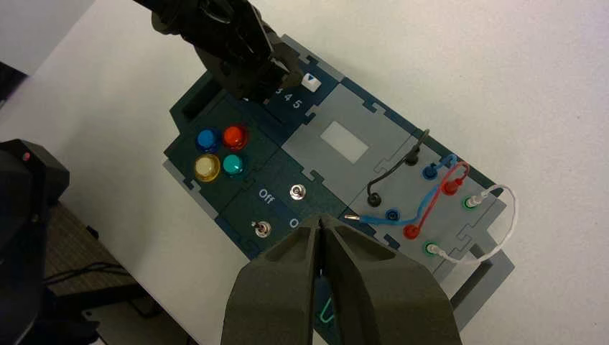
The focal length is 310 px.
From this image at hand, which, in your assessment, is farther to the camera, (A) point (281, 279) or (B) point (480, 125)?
(B) point (480, 125)

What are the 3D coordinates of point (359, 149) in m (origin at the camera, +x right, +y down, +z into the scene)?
(0.059, -0.022, 0.320)

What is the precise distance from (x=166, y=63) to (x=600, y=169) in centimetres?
62.2

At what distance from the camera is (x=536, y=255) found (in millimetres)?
339

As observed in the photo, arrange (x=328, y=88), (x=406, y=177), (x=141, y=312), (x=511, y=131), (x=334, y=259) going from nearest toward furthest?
1. (x=334, y=259)
2. (x=406, y=177)
3. (x=328, y=88)
4. (x=511, y=131)
5. (x=141, y=312)

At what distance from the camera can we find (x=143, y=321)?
23.27 inches

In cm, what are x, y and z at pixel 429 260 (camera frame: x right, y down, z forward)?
(11.6, 8.3, 28.0)

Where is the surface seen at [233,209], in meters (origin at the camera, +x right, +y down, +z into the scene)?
(-0.076, 0.042, 0.330)

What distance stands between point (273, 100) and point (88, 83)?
15.69 inches

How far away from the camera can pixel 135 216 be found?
450 mm

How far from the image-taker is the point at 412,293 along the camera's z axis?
7.2 cm

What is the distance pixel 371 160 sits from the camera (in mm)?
314

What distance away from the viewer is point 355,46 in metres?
0.448

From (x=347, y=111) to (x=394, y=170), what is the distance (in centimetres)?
8.3

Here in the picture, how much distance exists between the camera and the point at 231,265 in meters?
0.404

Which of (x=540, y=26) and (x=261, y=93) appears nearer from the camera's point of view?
(x=261, y=93)

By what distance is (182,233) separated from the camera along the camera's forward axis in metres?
0.429

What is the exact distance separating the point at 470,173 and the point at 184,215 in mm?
364

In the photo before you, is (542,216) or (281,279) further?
(542,216)

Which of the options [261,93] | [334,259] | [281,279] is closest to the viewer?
[281,279]

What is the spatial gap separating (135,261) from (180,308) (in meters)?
0.097

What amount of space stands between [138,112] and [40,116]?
20.2 cm

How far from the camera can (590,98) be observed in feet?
1.214
